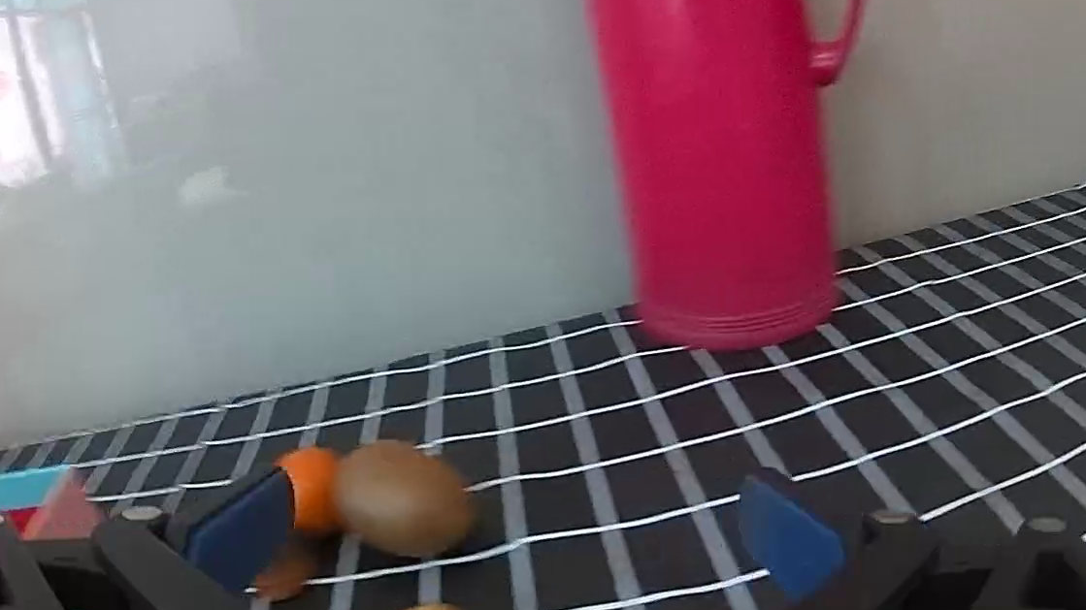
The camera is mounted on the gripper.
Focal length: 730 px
If a push sent the tall pink plastic thermos flask sliding toward the small brown fruit at x=403, y=499, which direction would it head from the camera's viewpoint, right or left? left
Measuring in pixels up from the bottom edge of the photo, is the small brown fruit at x=403, y=499 at a greater height than the tall pink plastic thermos flask? no
If the robot grabbed the tall pink plastic thermos flask when it meant to grab the small brown fruit at x=403, y=499, did it err to the right or left? right
